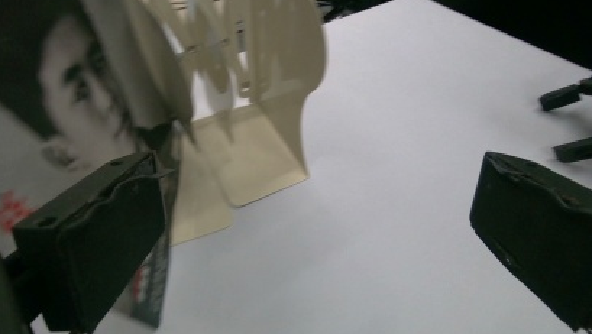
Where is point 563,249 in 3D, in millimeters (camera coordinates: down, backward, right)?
(17, -64, 55)

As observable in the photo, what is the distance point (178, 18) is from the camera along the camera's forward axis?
0.30 m

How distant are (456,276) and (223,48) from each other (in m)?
0.30

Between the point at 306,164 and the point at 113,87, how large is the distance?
0.610 ft

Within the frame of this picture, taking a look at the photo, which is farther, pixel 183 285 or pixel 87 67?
pixel 183 285

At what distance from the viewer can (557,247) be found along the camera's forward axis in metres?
0.07

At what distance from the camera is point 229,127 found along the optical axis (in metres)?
0.37

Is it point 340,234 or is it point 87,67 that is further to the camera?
point 340,234

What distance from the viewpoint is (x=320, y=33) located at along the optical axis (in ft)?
0.74

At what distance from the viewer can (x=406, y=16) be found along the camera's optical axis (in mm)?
578

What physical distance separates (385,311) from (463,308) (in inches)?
2.52

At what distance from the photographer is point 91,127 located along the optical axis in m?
0.19

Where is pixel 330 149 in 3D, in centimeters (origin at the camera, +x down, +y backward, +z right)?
(-2.0, -35.7, 3.9)

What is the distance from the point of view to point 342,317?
24.4cm

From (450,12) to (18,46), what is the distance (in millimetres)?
662

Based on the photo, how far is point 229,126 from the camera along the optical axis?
372 mm

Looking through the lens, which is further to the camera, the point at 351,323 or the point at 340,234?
the point at 340,234

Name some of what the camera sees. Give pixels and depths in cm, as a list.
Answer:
- magazine [47, 116]: 15.8 cm
- rack [262, 101]: 38.0 cm
